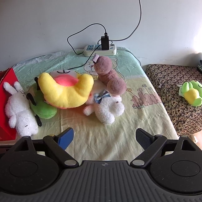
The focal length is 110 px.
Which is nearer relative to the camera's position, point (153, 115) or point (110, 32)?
point (153, 115)

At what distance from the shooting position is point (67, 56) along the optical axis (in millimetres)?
557

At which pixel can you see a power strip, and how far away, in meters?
(100, 49), 0.531 meters

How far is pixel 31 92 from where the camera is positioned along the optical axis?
10.70 inches

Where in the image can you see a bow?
(99, 98)

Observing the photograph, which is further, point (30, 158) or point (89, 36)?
point (89, 36)

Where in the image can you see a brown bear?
(110, 78)

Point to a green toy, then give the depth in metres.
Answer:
(44, 110), 0.247 metres

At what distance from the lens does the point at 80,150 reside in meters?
0.232

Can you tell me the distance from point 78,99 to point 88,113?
52 millimetres

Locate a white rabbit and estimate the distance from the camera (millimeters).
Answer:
[20,111], 231 millimeters

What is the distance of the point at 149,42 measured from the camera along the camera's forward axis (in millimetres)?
616

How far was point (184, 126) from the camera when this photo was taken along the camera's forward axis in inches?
17.76

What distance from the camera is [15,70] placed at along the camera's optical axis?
0.530 m

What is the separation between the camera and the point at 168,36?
0.578m

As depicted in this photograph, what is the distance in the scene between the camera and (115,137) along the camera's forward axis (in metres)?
0.251

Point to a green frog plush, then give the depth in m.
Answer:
(194,93), 0.431 m

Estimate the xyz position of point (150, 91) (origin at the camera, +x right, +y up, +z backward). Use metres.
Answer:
(0.161, 0.031, -0.353)

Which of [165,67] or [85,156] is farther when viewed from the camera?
[165,67]

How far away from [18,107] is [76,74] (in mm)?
176

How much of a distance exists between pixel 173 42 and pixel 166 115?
2.075 ft

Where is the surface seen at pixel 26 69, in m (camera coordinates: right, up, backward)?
(-0.413, 0.173, -0.525)

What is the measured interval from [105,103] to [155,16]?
2.059 feet
